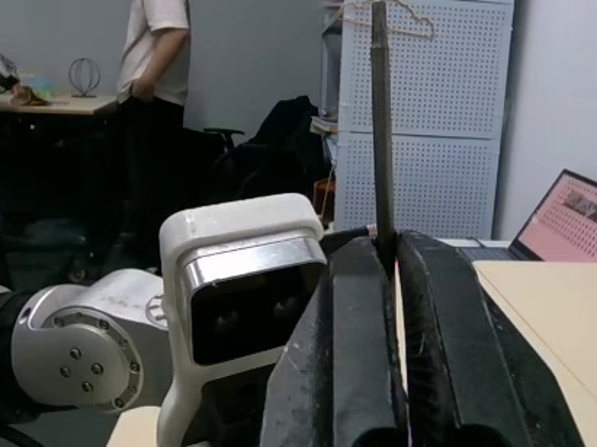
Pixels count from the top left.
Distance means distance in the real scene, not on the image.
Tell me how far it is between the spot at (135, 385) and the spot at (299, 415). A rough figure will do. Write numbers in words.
Two hundred ten millimetres.

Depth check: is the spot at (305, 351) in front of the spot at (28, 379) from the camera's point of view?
Yep.

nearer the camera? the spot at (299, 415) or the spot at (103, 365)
The spot at (299, 415).

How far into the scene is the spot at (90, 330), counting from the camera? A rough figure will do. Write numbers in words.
Two hundred forty-five millimetres.

